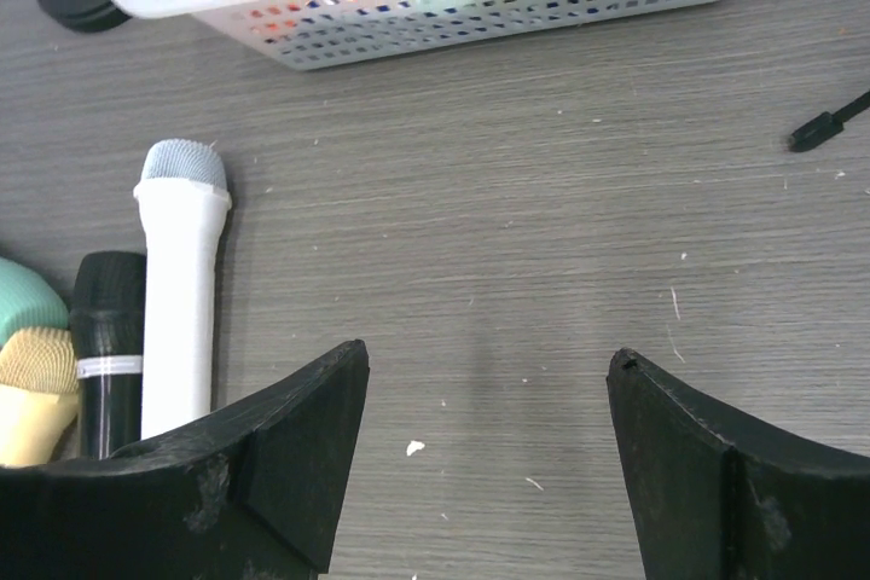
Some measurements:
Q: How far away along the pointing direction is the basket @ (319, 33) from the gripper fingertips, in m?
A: Still 0.210 m.
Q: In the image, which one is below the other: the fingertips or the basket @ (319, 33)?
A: In the image, the fingertips are below the basket @ (319, 33).
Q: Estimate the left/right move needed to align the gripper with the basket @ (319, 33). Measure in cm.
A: About 9.3 cm to the left.
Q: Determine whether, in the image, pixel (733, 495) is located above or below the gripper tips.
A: Pixel (733, 495) appears below the gripper tips in the image.
